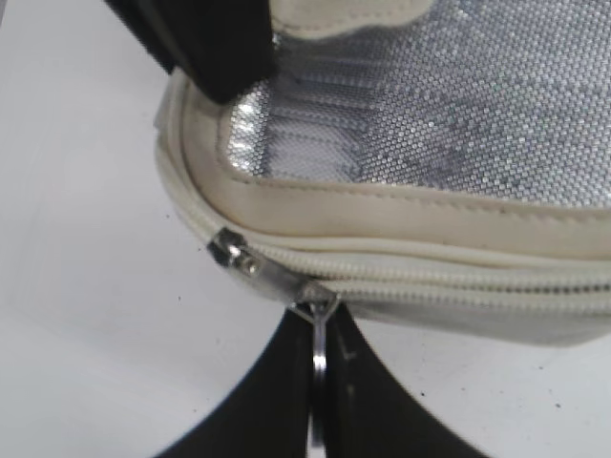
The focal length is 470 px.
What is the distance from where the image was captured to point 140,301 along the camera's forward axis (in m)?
0.291

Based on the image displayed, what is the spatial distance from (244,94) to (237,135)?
0.43 inches

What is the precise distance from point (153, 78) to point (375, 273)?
0.256 m

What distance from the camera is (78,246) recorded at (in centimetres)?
31.6

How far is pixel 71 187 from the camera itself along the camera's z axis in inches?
12.77

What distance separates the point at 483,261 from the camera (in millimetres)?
98

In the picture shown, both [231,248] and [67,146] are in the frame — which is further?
[67,146]

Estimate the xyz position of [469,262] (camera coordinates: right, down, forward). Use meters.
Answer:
(0.035, 0.010, 0.100)

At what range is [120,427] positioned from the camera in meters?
0.286

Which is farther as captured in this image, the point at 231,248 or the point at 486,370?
the point at 486,370

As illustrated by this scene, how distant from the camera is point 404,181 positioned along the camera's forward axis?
0.105 meters

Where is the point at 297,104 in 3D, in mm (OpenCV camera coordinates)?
(-2, -27, 115)

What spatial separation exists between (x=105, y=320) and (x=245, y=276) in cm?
22.6

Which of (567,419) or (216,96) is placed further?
(567,419)

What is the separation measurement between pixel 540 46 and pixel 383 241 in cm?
5.3

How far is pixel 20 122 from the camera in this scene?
1.151 ft

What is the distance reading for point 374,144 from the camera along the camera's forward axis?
108 millimetres
